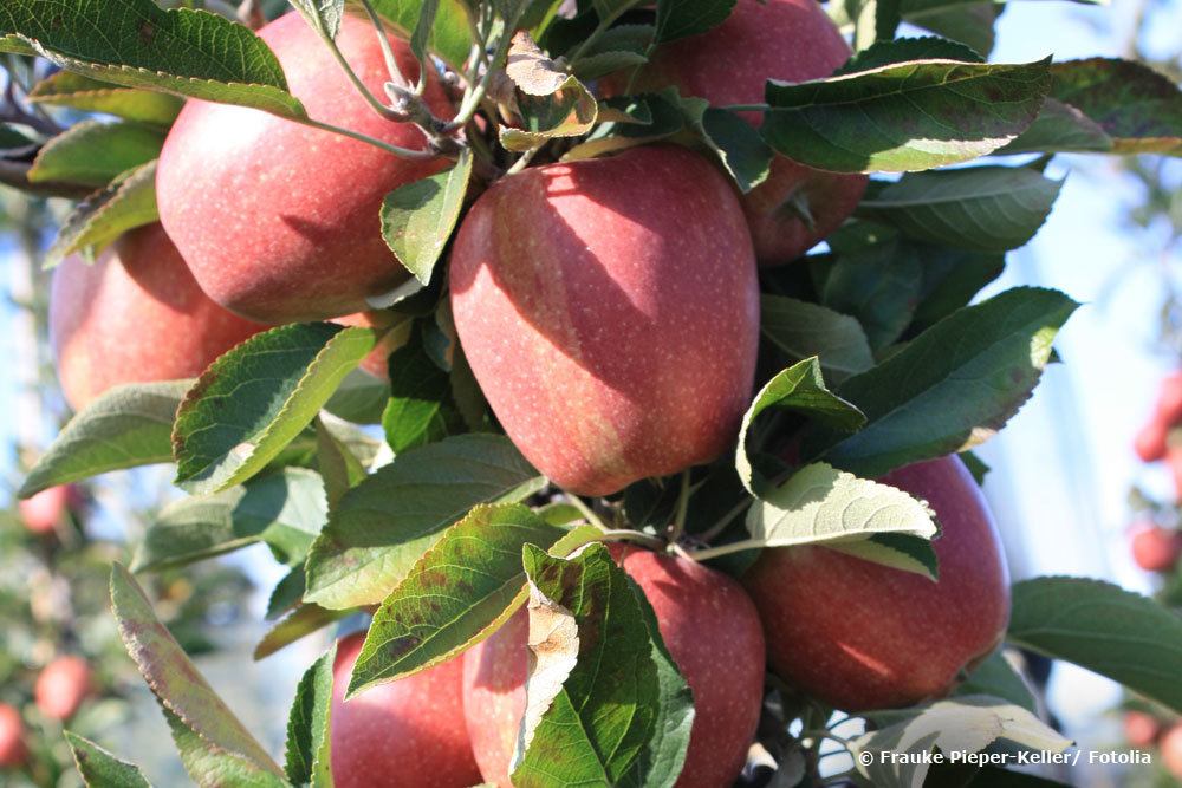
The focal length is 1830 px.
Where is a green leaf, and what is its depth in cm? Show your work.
Position in the image: (904, 114)
Edges: (762, 130), (1044, 97)
Size in pixels = √((1044 − 762)² + (130 − 97)²) = 284 px
Actual size ≈ 6.9 cm
Distance from the camera = focal length × actual size ÷ size in pixels = 1830 × 6.9 ÷ 284 = 44.5 cm
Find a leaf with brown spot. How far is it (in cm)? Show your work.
Position in the image: (948, 384)
Edges: (806, 460), (1073, 301)
Size in pixels = √((1073 − 806)² + (460 − 301)²) = 311 px
Actual size ≈ 8.0 cm
Distance from the camera = focal length × actual size ÷ size in pixels = 1830 × 8.0 ÷ 311 = 47.1 cm
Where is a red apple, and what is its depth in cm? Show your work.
Position in the image: (610, 314)
Edges: (591, 161), (629, 482)
Size in pixels = √((629 − 591)² + (482 − 161)²) = 323 px
Actual size ≈ 7.9 cm
Distance from the camera = focal length × actual size ÷ size in pixels = 1830 × 7.9 ÷ 323 = 44.8 cm
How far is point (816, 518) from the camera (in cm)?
43.4
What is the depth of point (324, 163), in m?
0.455
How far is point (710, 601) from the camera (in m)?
0.462
